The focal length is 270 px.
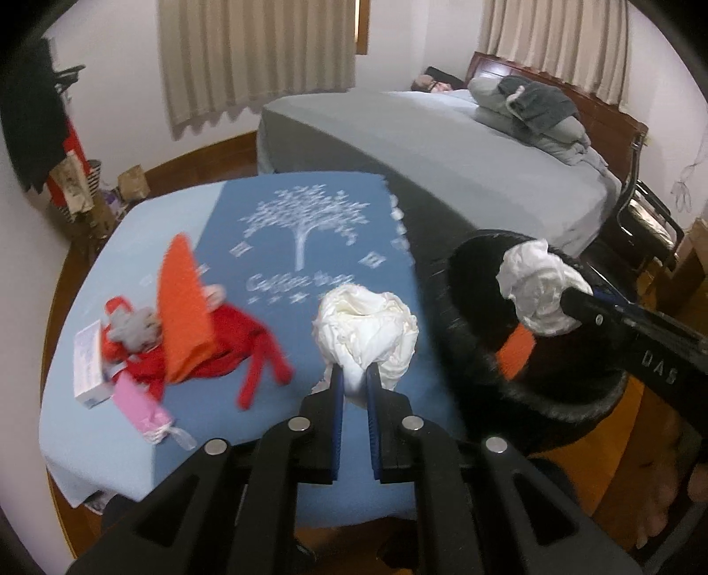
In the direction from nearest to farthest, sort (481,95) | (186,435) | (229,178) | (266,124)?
(186,435) < (481,95) < (266,124) < (229,178)

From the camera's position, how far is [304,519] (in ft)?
0.578

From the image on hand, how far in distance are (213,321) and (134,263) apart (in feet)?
0.863

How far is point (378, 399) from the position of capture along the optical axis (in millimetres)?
91

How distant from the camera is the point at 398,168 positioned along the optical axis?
0.704 metres

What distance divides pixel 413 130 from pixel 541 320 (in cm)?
103.3

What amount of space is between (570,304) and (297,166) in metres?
1.397

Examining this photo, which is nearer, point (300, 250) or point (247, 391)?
point (247, 391)

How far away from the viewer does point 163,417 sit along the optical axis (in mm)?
199

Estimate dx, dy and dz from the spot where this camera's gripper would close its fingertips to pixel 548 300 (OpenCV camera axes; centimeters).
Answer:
(12.7, -3.5, 1.4)

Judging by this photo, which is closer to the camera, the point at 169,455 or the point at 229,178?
the point at 169,455

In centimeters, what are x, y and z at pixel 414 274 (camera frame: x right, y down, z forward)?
(8.0, -3.5, 34.9)

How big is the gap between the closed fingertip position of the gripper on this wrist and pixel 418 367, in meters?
0.157

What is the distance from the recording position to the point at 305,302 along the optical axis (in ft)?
1.025

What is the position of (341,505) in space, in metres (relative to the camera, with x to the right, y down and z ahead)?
(-0.011, 0.175, 0.185)

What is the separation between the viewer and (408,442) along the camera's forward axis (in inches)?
2.78

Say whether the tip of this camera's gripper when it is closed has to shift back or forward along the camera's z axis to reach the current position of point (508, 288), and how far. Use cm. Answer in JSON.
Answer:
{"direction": "forward", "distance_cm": 2.5}

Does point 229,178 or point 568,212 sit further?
point 229,178

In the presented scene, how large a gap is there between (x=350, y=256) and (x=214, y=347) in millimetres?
211

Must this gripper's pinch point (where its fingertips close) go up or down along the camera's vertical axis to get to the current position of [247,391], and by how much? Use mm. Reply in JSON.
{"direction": "down", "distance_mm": 49}

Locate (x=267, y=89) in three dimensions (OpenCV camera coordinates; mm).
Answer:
(-671, -1643, 1536)

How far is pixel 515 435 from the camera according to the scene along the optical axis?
8.55 inches

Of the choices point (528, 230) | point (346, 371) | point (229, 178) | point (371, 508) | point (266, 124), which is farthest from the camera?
point (229, 178)

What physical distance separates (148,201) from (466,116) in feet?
5.720

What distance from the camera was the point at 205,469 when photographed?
2.06 inches

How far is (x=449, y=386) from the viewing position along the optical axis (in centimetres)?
25.7

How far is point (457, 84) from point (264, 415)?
120.39 inches
